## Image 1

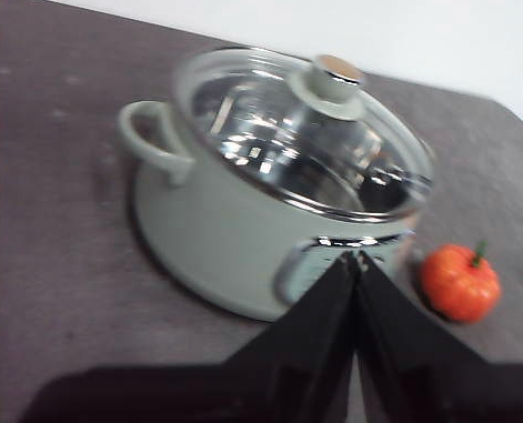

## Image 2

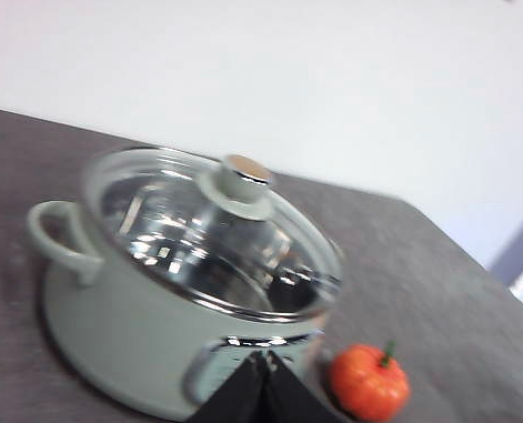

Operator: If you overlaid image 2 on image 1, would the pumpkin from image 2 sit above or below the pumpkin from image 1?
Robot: below
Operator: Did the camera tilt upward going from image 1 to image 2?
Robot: yes
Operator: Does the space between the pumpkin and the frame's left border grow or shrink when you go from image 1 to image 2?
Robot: shrink
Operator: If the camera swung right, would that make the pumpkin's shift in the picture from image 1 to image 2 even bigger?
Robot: yes
